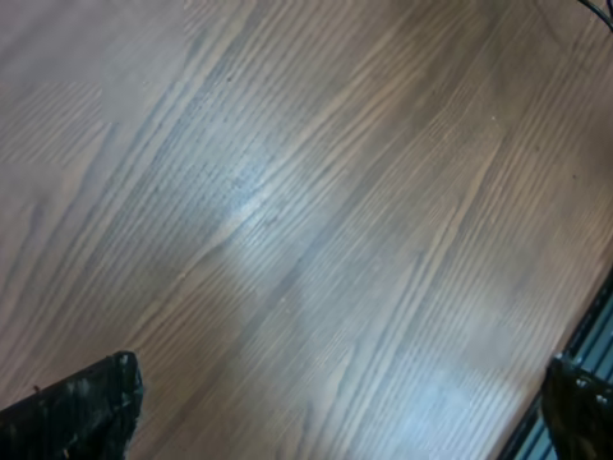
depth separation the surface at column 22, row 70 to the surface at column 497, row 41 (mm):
79
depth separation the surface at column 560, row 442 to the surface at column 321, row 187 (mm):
305
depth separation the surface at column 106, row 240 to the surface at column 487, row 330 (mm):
61
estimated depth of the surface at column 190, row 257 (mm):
367
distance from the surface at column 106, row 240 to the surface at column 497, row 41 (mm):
430
